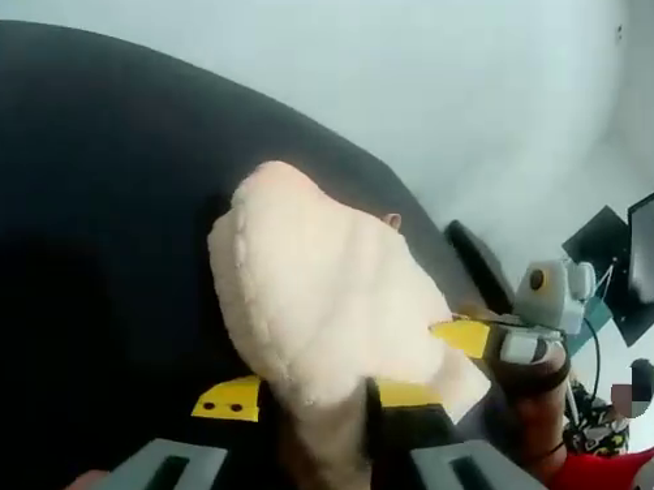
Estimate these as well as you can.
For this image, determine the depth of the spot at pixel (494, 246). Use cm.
Around 176.1 cm.
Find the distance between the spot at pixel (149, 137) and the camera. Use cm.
Around 15.2 cm.
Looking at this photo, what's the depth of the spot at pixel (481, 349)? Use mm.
Around 174 mm.
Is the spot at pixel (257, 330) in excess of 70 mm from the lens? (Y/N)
Y.
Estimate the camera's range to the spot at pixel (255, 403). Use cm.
Around 8.2 cm.
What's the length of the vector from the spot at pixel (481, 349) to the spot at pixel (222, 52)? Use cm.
Around 50.7 cm.
